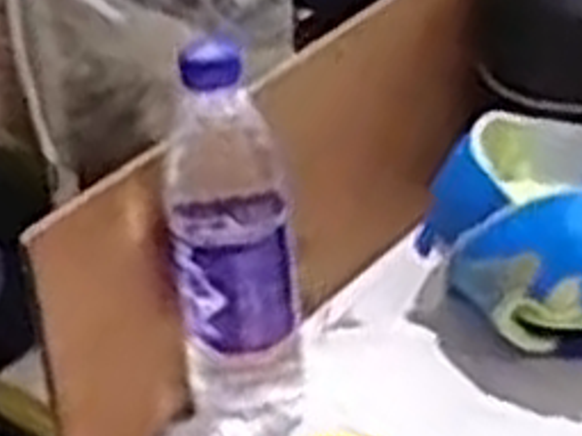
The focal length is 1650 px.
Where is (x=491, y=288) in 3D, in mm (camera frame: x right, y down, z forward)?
(115, 41, 942)

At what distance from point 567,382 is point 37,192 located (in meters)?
0.317

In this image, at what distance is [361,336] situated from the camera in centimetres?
100.4

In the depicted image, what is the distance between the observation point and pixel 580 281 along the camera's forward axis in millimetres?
888

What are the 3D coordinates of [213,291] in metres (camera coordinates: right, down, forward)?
(-0.040, 0.038, 0.871)

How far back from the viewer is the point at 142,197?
0.850 m

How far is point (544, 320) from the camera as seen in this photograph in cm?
92.0

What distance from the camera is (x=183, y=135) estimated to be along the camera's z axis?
864 mm

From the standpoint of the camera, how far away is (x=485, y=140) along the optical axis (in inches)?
39.81

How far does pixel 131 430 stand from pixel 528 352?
0.751ft

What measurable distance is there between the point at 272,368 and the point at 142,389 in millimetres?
71

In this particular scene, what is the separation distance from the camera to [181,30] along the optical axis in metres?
0.924

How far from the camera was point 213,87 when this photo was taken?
2.746ft

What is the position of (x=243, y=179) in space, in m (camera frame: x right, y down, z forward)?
(-0.025, -0.020, 0.870)

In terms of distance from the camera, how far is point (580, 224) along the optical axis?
90.0 centimetres

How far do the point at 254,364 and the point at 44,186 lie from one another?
153 mm
